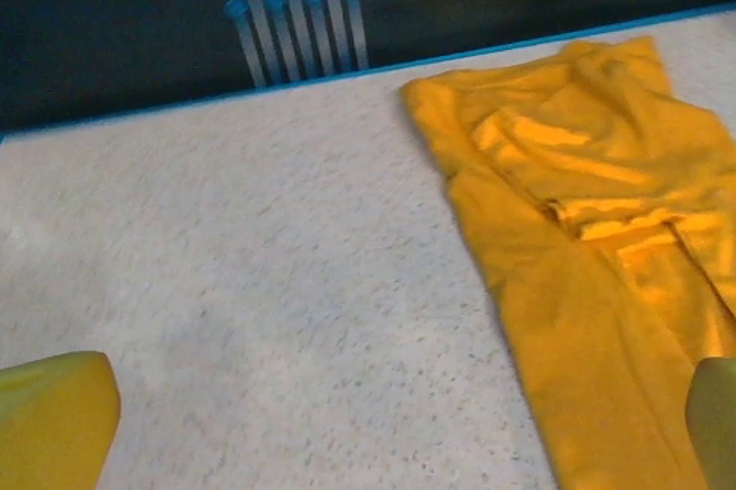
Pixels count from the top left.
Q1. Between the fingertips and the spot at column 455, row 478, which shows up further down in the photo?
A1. The spot at column 455, row 478

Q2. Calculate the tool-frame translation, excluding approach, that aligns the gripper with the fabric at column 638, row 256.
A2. 17.2 centimeters right and 17.3 centimeters down

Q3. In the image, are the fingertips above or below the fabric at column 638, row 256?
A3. Below

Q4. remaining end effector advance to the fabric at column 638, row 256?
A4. About 28.6 centimeters

